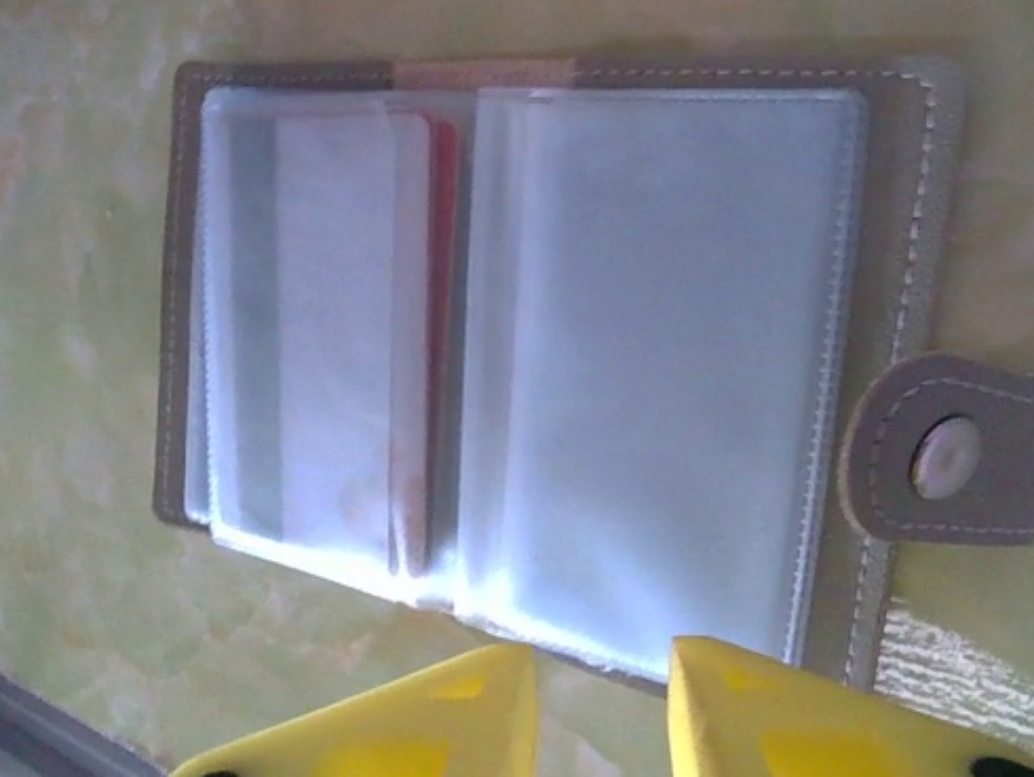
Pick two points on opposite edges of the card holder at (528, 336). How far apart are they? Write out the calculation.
True size ≈ 10.1 cm
Edge pixels: (613, 62), (613, 668)
Apparent size = 668 − 62 = 606 px
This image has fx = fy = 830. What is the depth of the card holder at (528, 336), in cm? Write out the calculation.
Distance from the camera = focal length × true size ÷ apparent size = 830 × 10.1 ÷ 606 = 13.8 cm
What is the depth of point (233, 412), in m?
0.171
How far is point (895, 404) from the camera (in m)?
0.083
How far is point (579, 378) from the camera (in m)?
0.134
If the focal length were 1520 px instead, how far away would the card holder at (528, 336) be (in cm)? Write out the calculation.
Distance from the camera = focal length × true size ÷ apparent size = 1520 × 10.1 ÷ 606 = 25.3 cm
